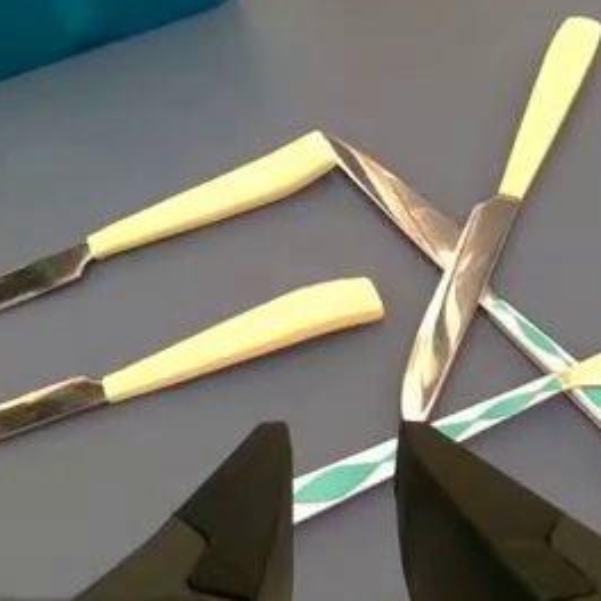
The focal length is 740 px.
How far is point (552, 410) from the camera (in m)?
0.26
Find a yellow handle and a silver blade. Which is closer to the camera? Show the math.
Yellow handle: pixel (340, 303), depth: about 27.9 cm
Silver blade: pixel (55, 269), depth: about 31.3 cm
Depths: 27.9 < 31.3
Answer: yellow handle
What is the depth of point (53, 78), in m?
0.38
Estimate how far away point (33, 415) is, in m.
0.28
